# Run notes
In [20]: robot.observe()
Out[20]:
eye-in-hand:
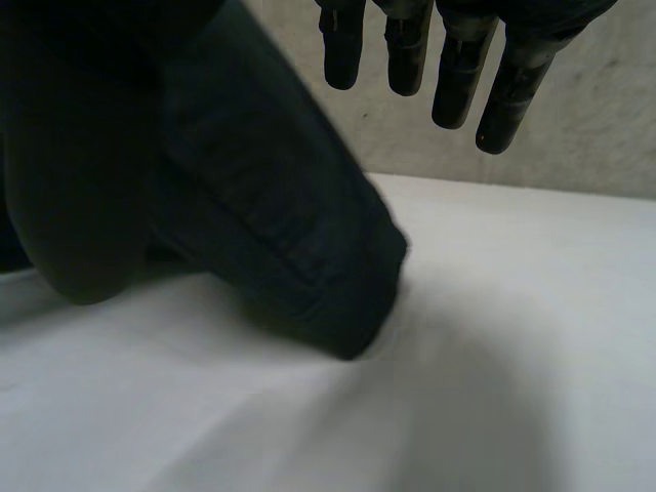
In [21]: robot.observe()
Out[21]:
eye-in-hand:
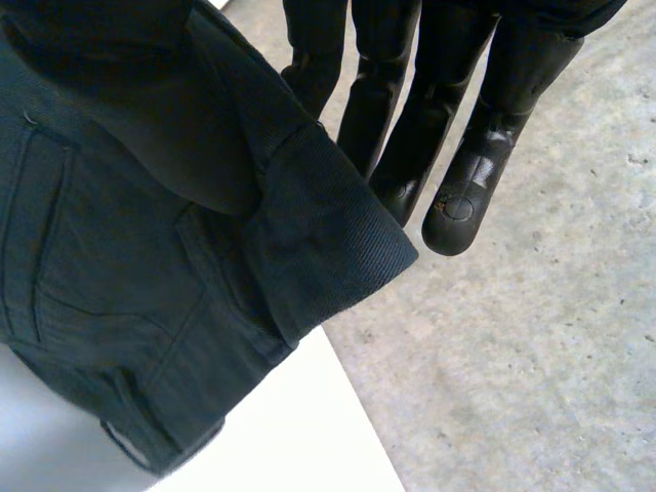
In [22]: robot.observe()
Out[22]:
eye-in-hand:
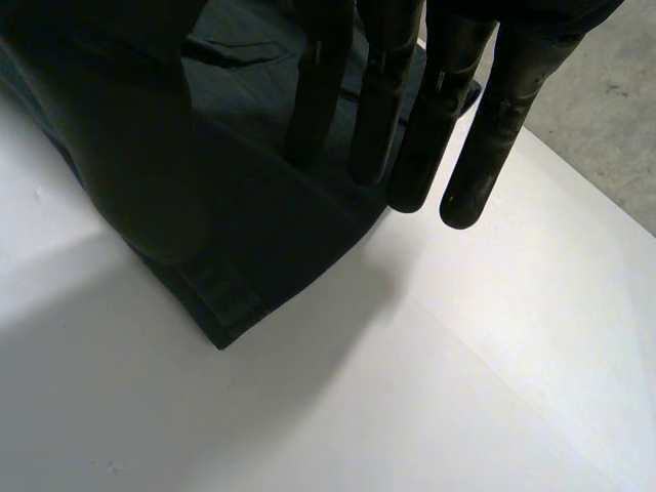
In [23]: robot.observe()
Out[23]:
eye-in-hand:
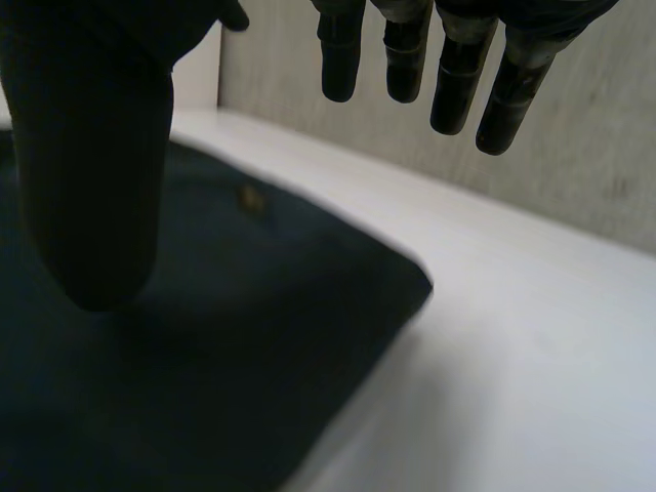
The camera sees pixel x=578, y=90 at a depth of 0.524 m.
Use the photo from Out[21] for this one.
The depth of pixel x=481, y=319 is 0.653 m.
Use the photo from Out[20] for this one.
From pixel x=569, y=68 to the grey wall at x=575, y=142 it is 0.098 m.
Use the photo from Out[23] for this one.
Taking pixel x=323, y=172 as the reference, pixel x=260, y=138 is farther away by 0.108 m.
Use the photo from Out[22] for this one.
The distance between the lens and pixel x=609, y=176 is 0.596 m.
